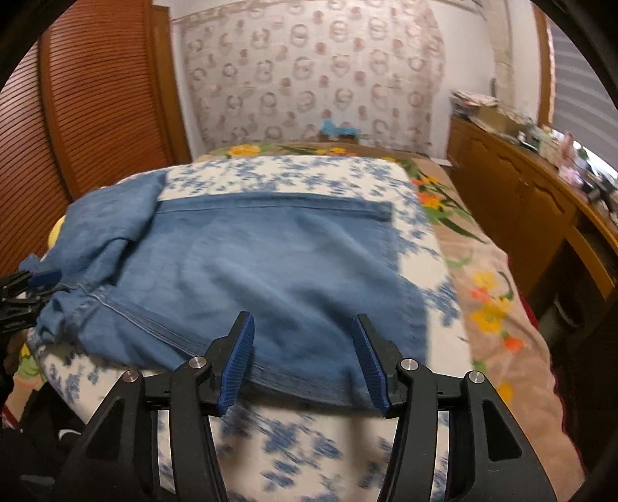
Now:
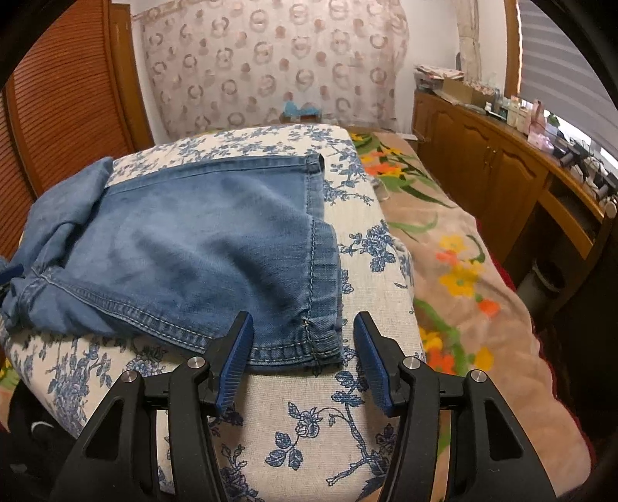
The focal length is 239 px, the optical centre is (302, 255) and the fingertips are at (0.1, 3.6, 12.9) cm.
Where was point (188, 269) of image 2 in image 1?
[280, 316]
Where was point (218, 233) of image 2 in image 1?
[306, 280]
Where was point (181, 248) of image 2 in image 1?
[269, 292]
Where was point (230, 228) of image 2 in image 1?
[317, 276]
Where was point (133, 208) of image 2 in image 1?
[198, 234]
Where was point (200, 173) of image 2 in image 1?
[271, 206]
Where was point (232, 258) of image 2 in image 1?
[325, 310]
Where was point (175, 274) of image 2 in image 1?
[268, 322]
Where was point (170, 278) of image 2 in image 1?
[261, 325]
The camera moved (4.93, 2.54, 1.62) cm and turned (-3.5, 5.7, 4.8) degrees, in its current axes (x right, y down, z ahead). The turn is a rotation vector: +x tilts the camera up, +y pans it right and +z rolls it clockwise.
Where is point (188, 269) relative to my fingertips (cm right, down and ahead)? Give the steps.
Match in image 1: (280, 316)
Lens distortion: too large to triangulate
Depth by eye ≈ 13.7 cm
Right of the camera ≈ -7.1 cm
Down from the camera ≈ 0.9 cm
Offset = (right, down, depth) − fingertips = (-7.1, 0.9, 13.7) − (0.1, 3.6, 12.9) = (-7.2, -2.7, 0.8) cm
Would closing now pinch that exact spot? no
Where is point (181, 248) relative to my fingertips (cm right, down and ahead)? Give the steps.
Match in image 1: (269, 292)
Lens distortion: too large to triangulate
Depth by eye ≈ 15.2 cm
Right of the camera ≈ -8.5 cm
Down from the camera ≈ -0.5 cm
Offset = (right, down, depth) − fingertips = (-8.5, -0.5, 15.2) − (0.1, 3.6, 12.9) = (-8.6, -4.1, 2.3) cm
Would closing now pinch that exact spot? no
